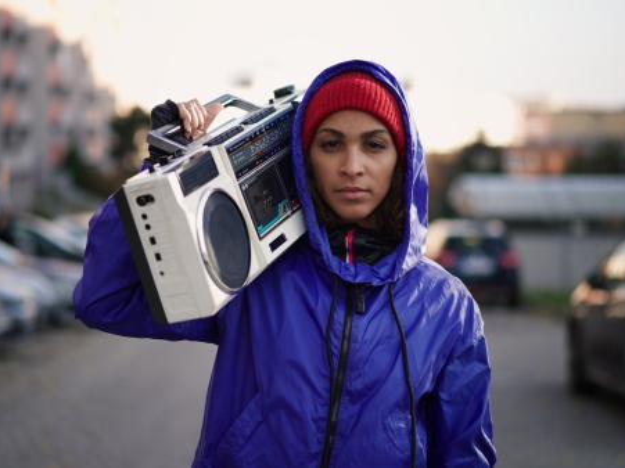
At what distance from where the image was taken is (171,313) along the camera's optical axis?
206 cm

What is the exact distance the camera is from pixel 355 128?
2402 mm

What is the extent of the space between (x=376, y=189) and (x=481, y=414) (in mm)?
581

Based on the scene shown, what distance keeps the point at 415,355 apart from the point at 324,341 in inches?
8.0

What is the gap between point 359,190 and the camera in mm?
2425

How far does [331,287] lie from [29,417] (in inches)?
288

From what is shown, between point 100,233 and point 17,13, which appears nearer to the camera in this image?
point 100,233

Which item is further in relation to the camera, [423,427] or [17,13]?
[17,13]

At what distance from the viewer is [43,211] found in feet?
219

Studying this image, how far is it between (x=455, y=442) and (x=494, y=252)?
63.2ft

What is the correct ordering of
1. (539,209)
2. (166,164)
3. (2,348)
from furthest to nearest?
(539,209) > (2,348) > (166,164)

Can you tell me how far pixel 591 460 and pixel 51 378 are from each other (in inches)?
263

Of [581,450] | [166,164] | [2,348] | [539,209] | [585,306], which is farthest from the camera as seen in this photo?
[539,209]

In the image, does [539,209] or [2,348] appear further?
[539,209]

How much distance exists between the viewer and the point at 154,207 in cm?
202

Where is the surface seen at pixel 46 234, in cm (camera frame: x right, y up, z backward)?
(-545, -1, -2123)

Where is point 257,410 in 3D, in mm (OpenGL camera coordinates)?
(-123, -393, -2307)

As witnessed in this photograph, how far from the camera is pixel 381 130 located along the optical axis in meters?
2.41

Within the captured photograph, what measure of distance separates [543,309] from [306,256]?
1907 cm

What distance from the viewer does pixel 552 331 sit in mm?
17134

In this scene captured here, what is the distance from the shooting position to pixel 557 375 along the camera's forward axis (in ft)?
39.0

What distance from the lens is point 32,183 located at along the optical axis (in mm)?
73368

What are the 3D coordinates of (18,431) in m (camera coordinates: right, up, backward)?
(-2.38, -1.60, -8.38)
